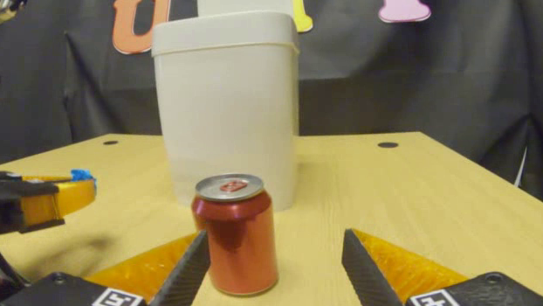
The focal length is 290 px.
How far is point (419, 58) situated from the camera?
711mm

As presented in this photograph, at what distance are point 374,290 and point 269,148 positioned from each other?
0.943 ft

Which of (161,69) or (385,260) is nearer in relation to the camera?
(385,260)

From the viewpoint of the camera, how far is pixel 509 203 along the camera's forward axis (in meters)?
0.291

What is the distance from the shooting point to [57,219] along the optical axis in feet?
0.644

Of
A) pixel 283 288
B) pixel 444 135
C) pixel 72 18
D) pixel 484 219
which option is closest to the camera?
pixel 283 288

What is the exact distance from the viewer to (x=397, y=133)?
2.583 ft

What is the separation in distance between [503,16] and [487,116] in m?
0.391

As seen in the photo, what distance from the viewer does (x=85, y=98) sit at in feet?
3.390

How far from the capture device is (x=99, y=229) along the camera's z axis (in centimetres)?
31.9

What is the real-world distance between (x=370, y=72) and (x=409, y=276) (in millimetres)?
785

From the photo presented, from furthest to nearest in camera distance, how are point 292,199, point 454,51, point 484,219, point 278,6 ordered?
point 454,51 → point 278,6 → point 292,199 → point 484,219

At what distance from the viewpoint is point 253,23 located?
1.023ft

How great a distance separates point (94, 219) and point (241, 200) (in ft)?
0.966

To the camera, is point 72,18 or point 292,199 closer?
point 292,199

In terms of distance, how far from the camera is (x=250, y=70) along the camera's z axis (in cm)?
33.4

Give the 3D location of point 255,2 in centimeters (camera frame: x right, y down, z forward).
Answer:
(-3.4, -32.7, 46.5)

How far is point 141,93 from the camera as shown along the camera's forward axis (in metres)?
0.961

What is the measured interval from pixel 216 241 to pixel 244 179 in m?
0.061

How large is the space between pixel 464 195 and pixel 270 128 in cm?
32.2

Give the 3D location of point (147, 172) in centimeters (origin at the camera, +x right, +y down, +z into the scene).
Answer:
(-26.3, 5.4, 55.2)

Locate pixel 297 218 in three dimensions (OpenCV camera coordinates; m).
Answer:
(0.034, 0.101, 0.370)

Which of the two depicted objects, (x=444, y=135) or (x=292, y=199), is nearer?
(x=292, y=199)
